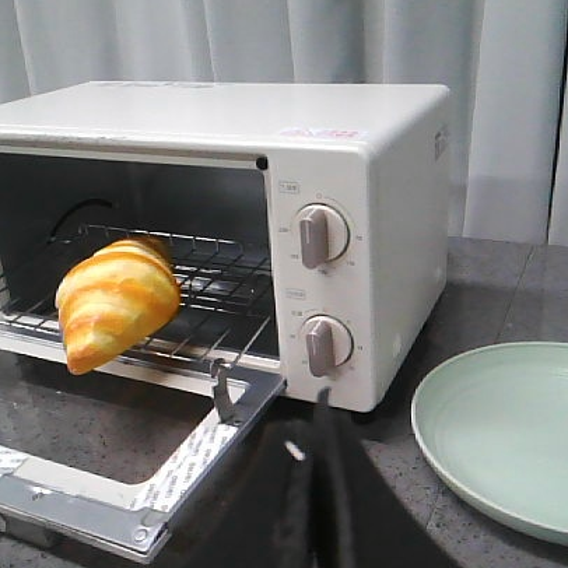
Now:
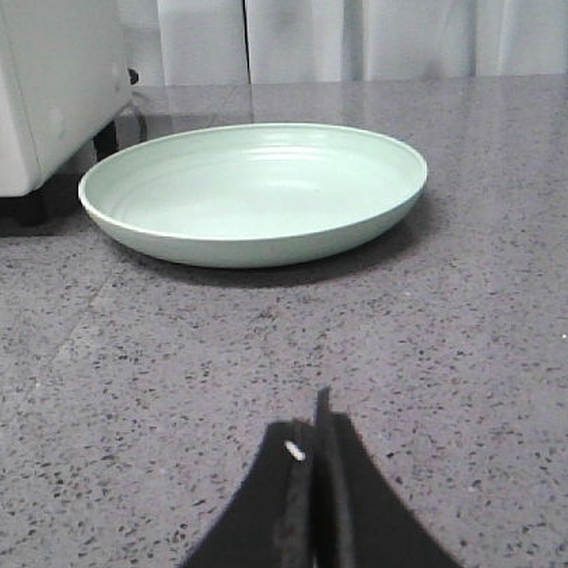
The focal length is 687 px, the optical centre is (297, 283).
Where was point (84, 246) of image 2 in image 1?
[408, 464]
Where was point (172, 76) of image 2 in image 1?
[472, 229]
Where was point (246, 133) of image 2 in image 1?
[555, 350]
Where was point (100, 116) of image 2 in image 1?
[422, 320]
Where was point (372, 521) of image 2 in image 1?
on the gripper
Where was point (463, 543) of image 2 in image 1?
out of view
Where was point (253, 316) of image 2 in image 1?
out of view
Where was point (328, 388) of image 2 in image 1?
out of view
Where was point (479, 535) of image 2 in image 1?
out of view
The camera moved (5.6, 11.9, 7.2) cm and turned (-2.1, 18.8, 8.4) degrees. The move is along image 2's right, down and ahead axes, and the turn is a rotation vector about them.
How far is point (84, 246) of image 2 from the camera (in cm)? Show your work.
Same point in image 1: (408, 464)
Lens distortion: small
With the camera's turn undone = (408, 464) rotated by (2.1, -18.8, -8.4) degrees = (205, 435)
Disparity in y = 435 - 246 = 189 px
Pixels from centre = 435 - 283 = 152 px
Depth = (focal length * move down - pixels from centre * move ahead) / disparity = (687 * 11.9 - 152 * 7.2) / 189 = (8175.3 - 1094.4) / 189 = 7080.9 / 189 = 37.5 cm
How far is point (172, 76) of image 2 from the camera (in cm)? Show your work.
Same point in image 1: (472, 229)
Lens distortion: small
With the camera's turn undone = (472, 229) rotated by (2.1, -18.8, -8.4) degrees = (232, 197)
Disparity in y = 197 - 76 = 121 px
Pixels from centre = 197 - 283 = -86 px
Depth = (focal length * move down - pixels from centre * move ahead) / disparity = (687 * 11.9 - (-86) * 7.2) / 121 = (8175.3 - (-619.2)) / 121 = 8794.5 / 121 = 72.7 cm
